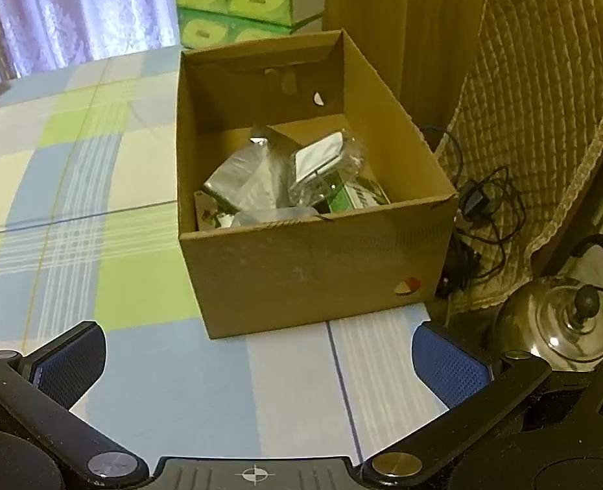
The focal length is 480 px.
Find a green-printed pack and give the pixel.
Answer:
(353,197)

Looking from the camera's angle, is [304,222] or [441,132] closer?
[304,222]

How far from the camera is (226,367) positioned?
41.2 cm

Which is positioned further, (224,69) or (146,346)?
(224,69)

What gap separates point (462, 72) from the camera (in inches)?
42.33

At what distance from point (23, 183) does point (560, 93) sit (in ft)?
2.80

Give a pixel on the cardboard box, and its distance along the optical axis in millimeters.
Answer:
(308, 266), 379 millimeters

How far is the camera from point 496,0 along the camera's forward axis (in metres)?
0.81

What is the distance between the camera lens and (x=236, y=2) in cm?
71.5

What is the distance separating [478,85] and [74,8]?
55.70 inches

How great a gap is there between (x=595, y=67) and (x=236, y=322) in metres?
0.64

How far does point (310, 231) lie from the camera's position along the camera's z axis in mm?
352

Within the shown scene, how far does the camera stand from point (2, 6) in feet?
4.39

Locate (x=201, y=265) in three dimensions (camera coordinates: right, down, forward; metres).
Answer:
(-0.074, 0.016, 0.358)

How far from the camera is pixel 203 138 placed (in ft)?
2.09

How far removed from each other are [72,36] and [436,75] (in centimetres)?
131.6

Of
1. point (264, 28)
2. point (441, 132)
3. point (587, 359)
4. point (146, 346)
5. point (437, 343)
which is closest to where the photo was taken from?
point (437, 343)

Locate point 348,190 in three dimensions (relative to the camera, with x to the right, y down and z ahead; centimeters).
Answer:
(4.5, -5.1, 45.6)

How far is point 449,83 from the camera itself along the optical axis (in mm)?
1091
